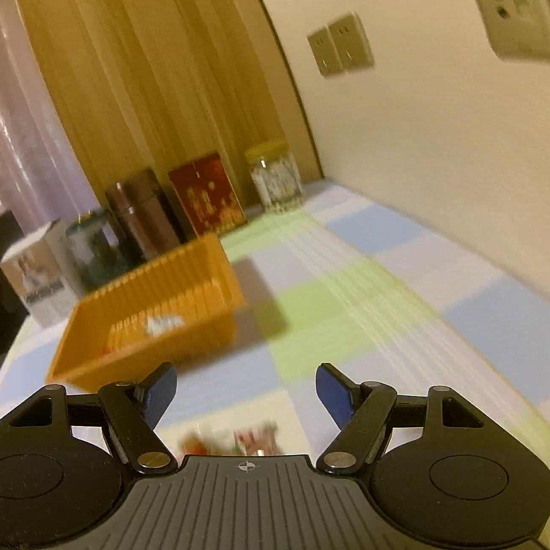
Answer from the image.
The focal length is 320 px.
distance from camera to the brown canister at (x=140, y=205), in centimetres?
57.2 centimetres.
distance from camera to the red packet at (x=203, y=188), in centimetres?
58.7 centimetres.
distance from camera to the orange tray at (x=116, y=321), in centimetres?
50.9 centimetres.
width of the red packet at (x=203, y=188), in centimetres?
10.5 centimetres.
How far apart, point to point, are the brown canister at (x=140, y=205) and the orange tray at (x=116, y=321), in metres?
0.227 metres.
